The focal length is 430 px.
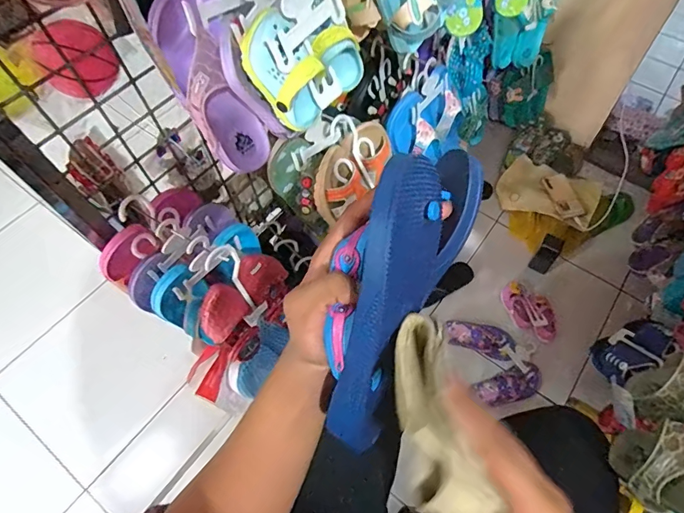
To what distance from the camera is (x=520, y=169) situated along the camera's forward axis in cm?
127.1

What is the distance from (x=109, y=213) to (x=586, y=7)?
46.89 inches

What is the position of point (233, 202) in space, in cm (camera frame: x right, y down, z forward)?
(-20.3, -10.2, 83.3)

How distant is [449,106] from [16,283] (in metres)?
1.500

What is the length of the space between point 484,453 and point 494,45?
1.032m

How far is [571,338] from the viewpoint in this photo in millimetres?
1123

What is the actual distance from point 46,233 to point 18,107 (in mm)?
1267

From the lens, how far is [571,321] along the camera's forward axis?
115.1 centimetres

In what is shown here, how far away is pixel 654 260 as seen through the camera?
2.798ft

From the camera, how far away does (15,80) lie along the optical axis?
46.6 centimetres

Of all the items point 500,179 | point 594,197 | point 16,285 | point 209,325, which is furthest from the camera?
point 16,285

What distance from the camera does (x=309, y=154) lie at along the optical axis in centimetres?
68.6

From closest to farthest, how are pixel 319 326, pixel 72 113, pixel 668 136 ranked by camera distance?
pixel 319 326 → pixel 72 113 → pixel 668 136

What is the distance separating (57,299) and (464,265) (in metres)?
1.443

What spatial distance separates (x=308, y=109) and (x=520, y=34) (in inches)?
30.92

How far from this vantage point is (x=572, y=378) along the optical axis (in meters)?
1.059

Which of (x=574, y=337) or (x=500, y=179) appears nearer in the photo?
(x=574, y=337)

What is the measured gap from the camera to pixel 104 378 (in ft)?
4.583

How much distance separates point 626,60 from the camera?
1102 mm

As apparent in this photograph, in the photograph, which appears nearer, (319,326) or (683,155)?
(319,326)

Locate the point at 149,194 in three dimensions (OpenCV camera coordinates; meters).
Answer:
(-0.274, -0.090, 0.643)

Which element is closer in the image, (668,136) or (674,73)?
(668,136)

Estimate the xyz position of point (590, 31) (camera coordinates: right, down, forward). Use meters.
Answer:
(0.664, -0.600, 1.086)
